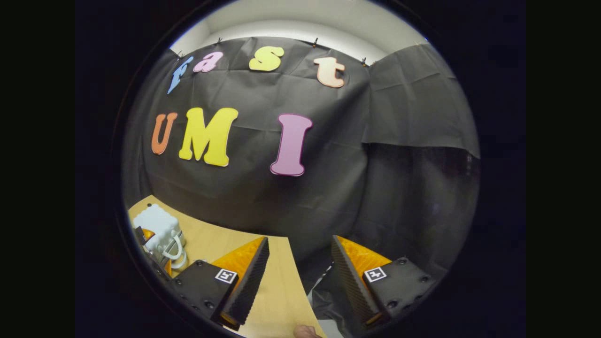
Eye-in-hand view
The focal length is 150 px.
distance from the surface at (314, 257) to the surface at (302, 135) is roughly 814 millimeters
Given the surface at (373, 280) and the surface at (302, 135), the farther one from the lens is the surface at (302, 135).
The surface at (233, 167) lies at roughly 665 millimeters from the camera.
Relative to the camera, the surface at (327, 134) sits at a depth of 735 millimeters.
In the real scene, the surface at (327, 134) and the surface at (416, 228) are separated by 695 millimeters, point to point.
